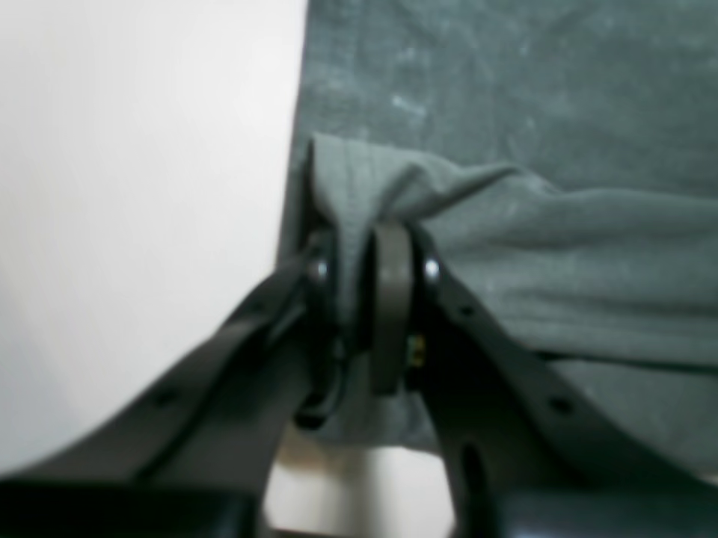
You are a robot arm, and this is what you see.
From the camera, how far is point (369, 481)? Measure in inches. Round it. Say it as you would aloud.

five inches

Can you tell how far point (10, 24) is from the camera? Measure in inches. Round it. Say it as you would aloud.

five inches

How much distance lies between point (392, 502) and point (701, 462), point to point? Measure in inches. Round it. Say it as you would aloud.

four inches

